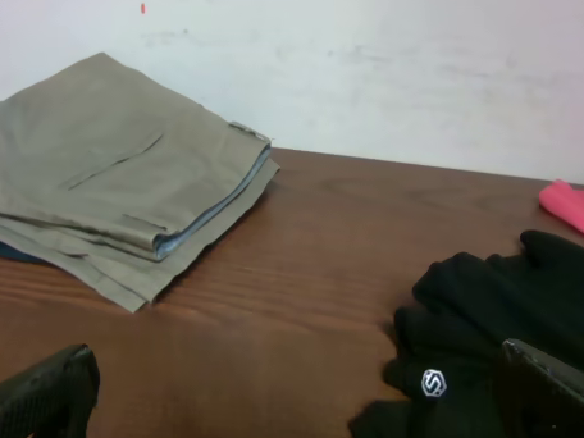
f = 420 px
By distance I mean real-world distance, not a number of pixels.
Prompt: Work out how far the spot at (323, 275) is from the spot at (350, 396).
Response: 12.2 centimetres

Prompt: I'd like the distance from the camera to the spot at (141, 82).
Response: 49.8 centimetres

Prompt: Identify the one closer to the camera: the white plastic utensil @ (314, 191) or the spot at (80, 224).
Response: white plastic utensil not visible

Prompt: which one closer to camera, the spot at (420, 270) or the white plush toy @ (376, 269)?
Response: not in the image

